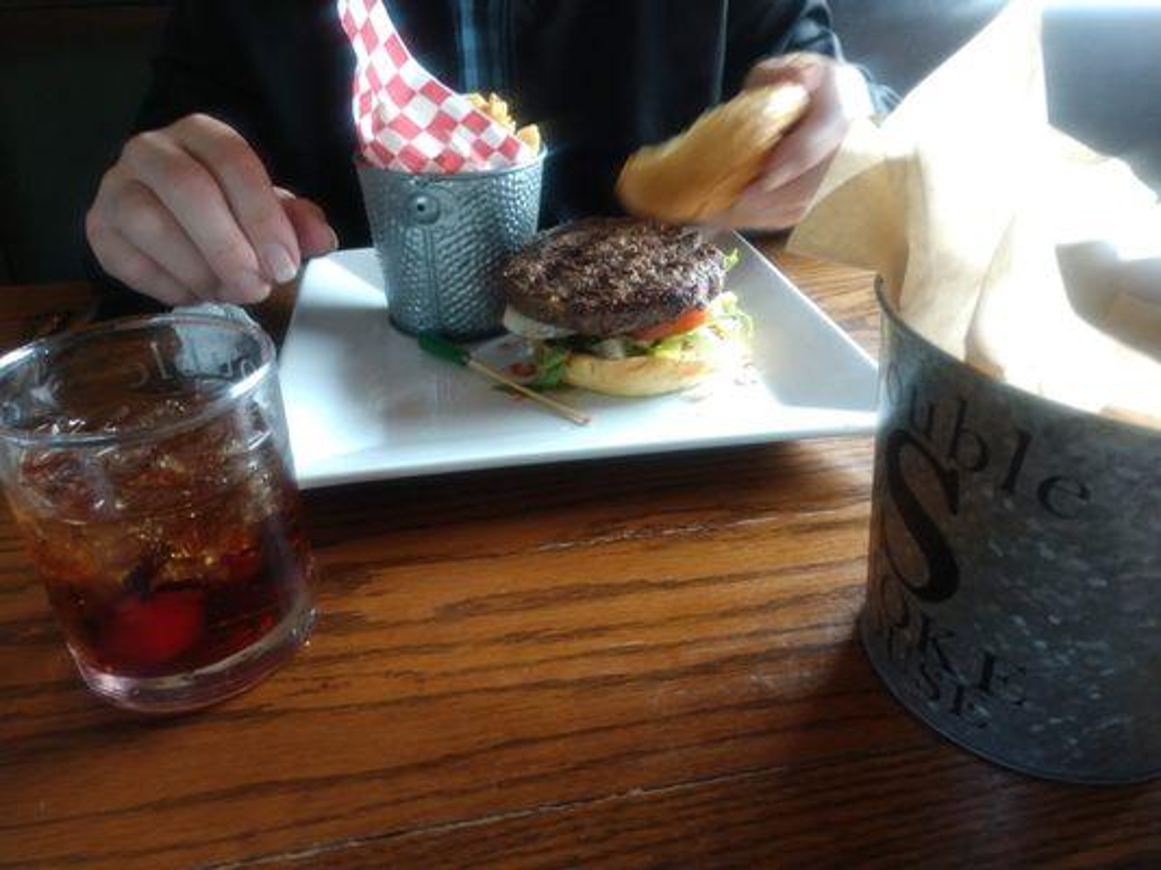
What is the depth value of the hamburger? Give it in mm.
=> Along the camera's viewing axis, the hamburger is 637 millimeters out.
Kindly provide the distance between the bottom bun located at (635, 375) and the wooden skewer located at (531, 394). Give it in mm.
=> Straight-line distance, the bottom bun located at (635, 375) to the wooden skewer located at (531, 394): 50 millimeters.
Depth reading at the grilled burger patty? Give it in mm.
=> The grilled burger patty is at a depth of 652 millimeters.
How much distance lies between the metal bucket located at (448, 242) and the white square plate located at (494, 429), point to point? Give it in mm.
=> Measured in 3D, the distance from the metal bucket located at (448, 242) to the white square plate located at (494, 429) is 125 millimeters.
